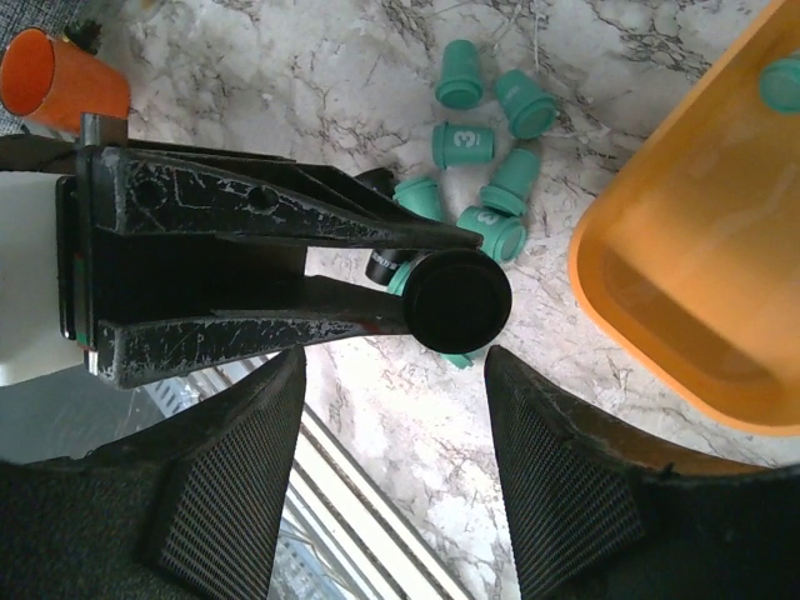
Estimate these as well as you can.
Camera distance of the shallow orange plastic basket at (684, 253)?
(A) 32.1 centimeters (B) 119.4 centimeters (C) 61.9 centimeters
Answer:
A
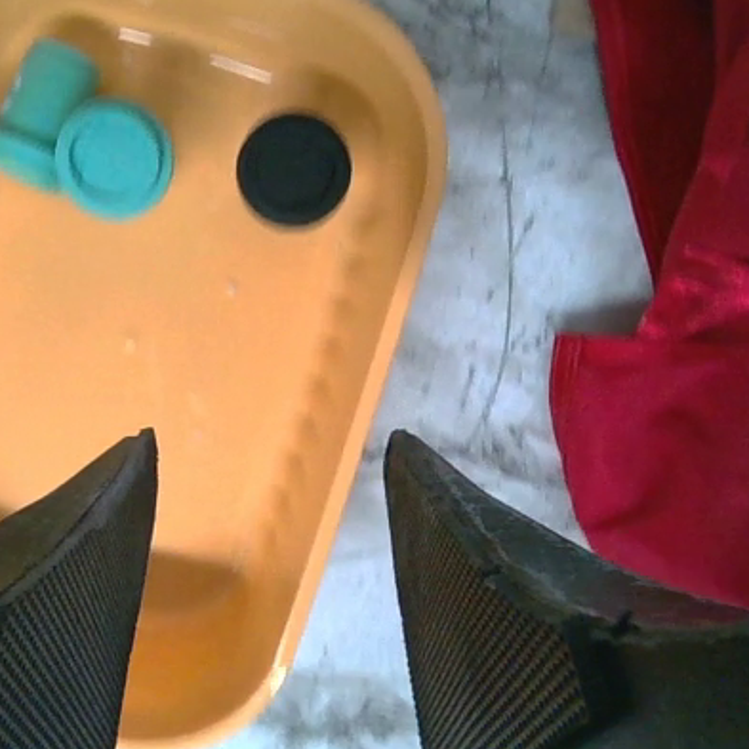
Camera distance of the red cloth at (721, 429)?
(A) 27.1 centimeters (B) 12.7 centimeters (C) 57.8 centimeters
Answer:
A
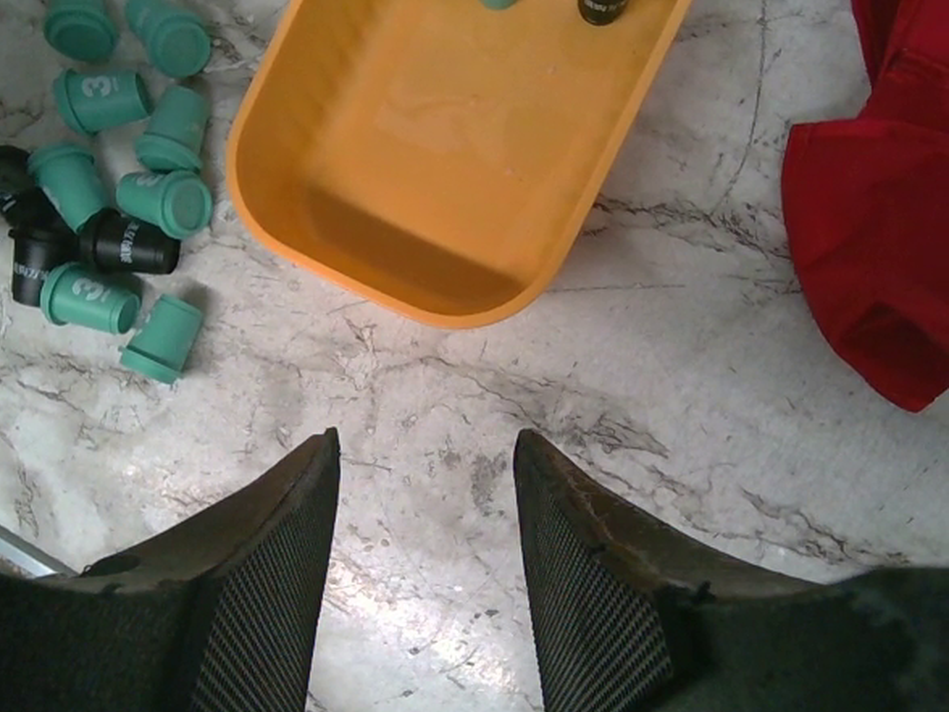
Camera distance of the red cloth at (864, 178)?
(A) 29.4 centimeters (B) 19.7 centimeters (C) 8.9 centimeters (D) 13.2 centimeters
Answer:
A
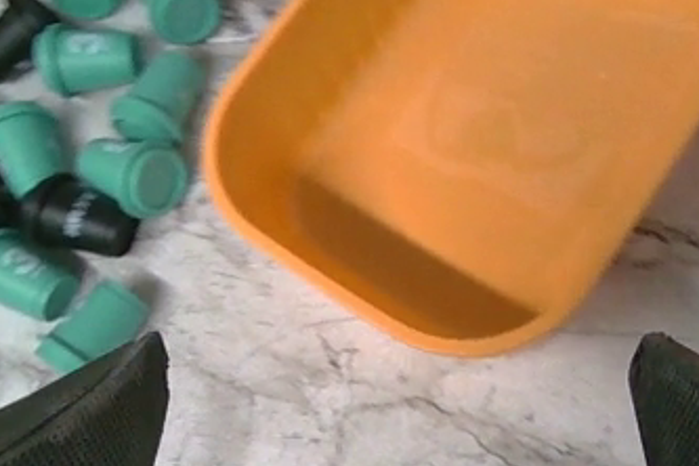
Camera distance of the glossy orange basket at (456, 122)?
(A) 17.5 centimeters (B) 37.3 centimeters
Answer:
B
